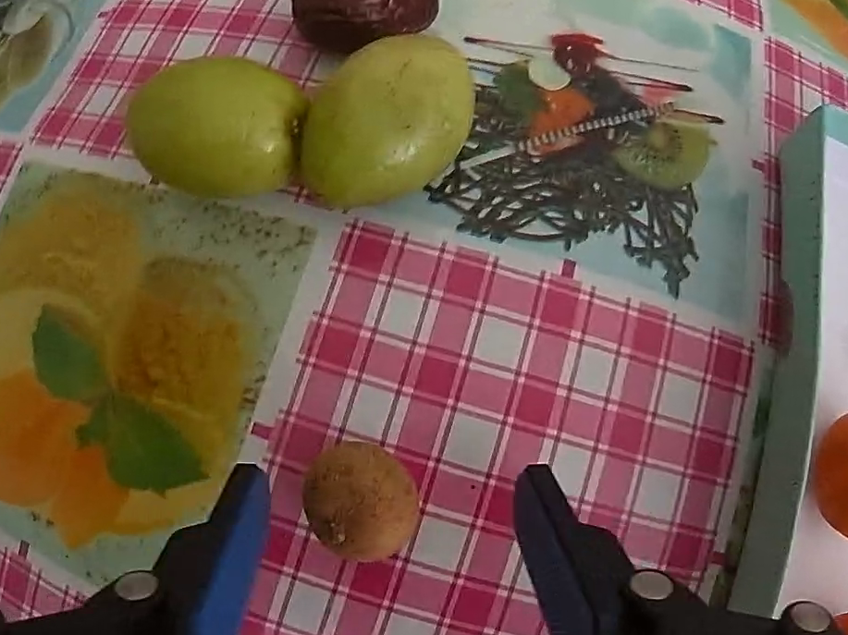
the small brown round fruit at (360, 502) physical width: 27 millimetres
range the checked tablecloth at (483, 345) to the dark wrinkled fruit at (362, 0): 105 millimetres
